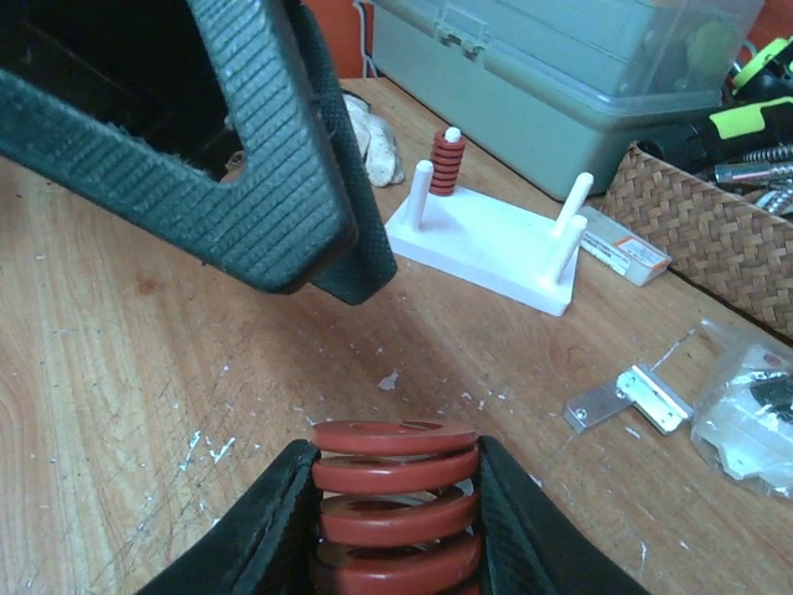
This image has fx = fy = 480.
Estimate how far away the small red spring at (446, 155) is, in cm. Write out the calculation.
True size ~ 6.0 cm
Edge pixels: (437, 193), (453, 127)
Apparent size = sqrt((453 - 437)**2 + (193 - 127)**2) = 68 px
Depth = focal length * true size / apparent size = 480 * 6.0 / 68 = 42.4 cm
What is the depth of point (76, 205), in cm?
37.0
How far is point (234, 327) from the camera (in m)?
0.309
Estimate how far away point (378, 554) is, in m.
0.073
